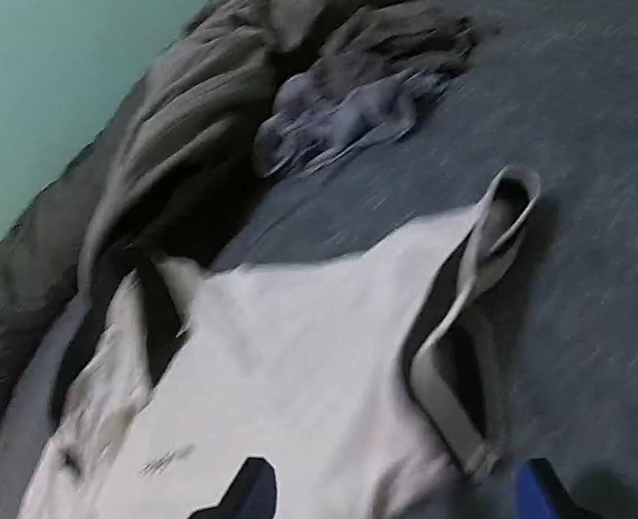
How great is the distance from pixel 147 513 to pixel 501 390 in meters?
0.232

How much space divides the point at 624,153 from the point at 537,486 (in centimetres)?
17.9

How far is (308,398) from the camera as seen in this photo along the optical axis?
0.218 metres

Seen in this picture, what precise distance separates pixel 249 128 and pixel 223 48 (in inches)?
4.91

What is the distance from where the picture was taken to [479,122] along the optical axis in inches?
11.45

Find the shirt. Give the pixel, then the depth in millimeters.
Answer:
(305,358), 238 millimeters

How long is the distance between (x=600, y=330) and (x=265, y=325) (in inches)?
7.46

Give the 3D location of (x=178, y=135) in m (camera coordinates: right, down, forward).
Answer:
(-0.152, -0.135, 0.471)

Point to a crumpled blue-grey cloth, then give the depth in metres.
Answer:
(343, 116), 0.374 metres

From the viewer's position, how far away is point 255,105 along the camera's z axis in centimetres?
51.9

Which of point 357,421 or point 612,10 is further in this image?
point 612,10

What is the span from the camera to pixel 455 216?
9.10 inches

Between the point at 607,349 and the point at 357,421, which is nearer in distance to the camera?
the point at 607,349

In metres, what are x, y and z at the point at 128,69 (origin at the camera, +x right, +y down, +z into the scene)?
(-0.435, -0.435, 0.923)

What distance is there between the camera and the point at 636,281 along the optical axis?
0.151m

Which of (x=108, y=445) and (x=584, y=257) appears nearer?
(x=584, y=257)

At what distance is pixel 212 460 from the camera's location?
24.0cm

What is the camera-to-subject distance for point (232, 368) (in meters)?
0.276

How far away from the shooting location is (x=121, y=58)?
0.906 m
